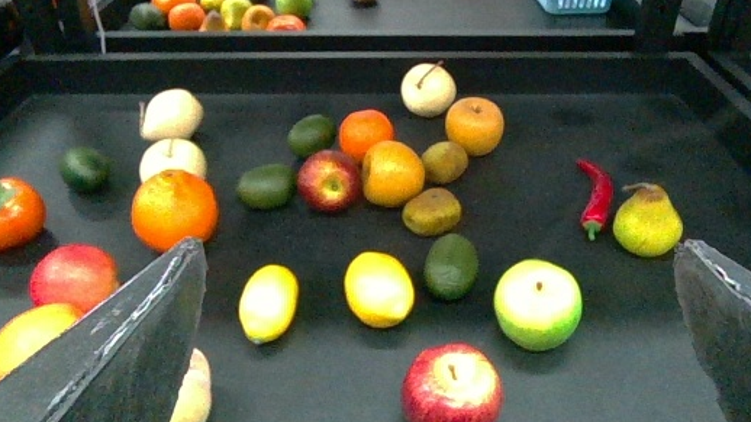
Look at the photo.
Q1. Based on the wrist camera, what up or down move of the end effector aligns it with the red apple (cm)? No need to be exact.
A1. Around 34 centimetres down, I think.

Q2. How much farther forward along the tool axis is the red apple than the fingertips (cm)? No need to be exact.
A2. 21 centimetres along the approach axis.

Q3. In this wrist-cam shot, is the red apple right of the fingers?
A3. yes

